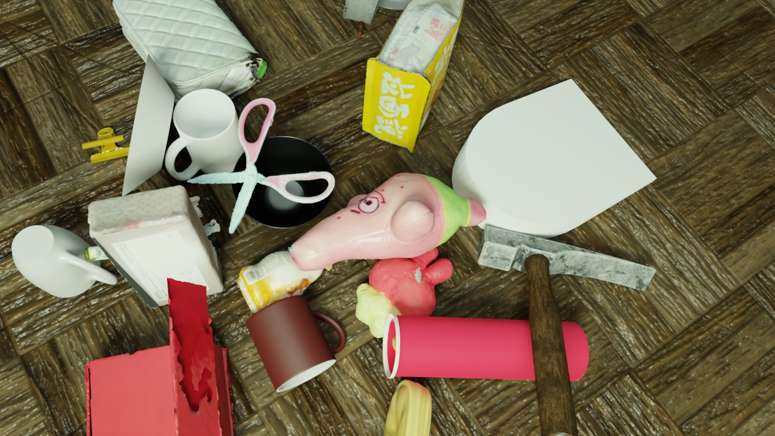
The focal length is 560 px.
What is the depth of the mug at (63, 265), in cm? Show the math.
Edges: (26, 227), (113, 284)
True span ~ 11.9 cm
Span in the image = sqrt((113 - 26)**2 + (284 - 227)**2) = 104 px
Distance = focal length * true span / span in the image = 560 * 11.9 / 104 = 64.1 cm
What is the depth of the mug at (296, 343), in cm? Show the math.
Edges: (263, 365), (341, 326)
True span ~ 10.0 cm
Span in the image = sqrt((341 - 263)**2 + (365 - 326)**2) = 87 px
Distance = focal length * true span / span in the image = 560 * 10.0 / 87 = 64.4 cm
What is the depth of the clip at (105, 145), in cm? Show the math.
Edges: (92, 162), (126, 146)
True span ~ 5.0 cm
Span in the image = sqrt((126 - 92)**2 + (162 - 146)**2) = 38 px
Distance = focal length * true span / span in the image = 560 * 5.0 / 38 = 73.7 cm
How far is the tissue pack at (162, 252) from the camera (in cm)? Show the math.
Edges: (93, 239), (199, 215)
True span ~ 11.9 cm
Span in the image = sqrt((199 - 93)**2 + (239 - 215)**2) = 109 px
Distance = focal length * true span / span in the image = 560 * 11.9 / 109 = 61.1 cm
